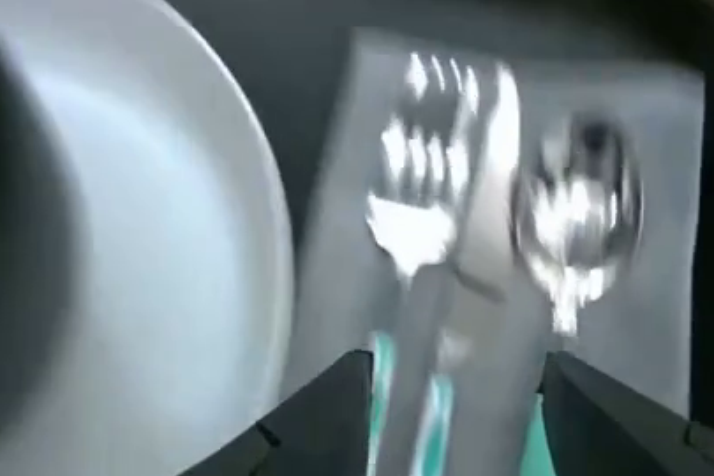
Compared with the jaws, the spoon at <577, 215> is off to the right.
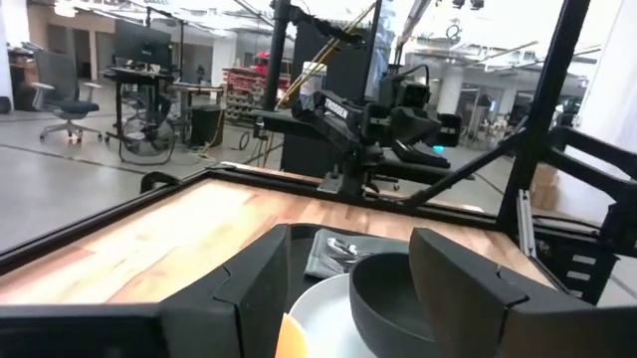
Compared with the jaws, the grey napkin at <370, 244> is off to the right.
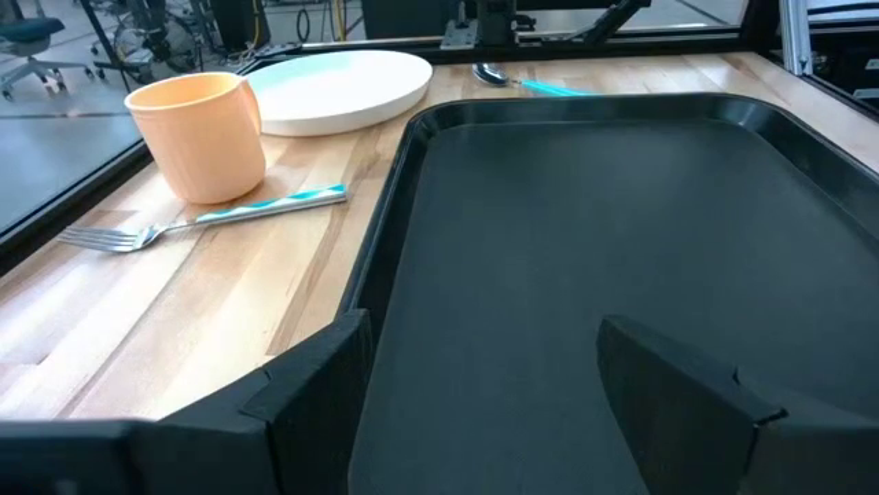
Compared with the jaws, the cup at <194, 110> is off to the left.
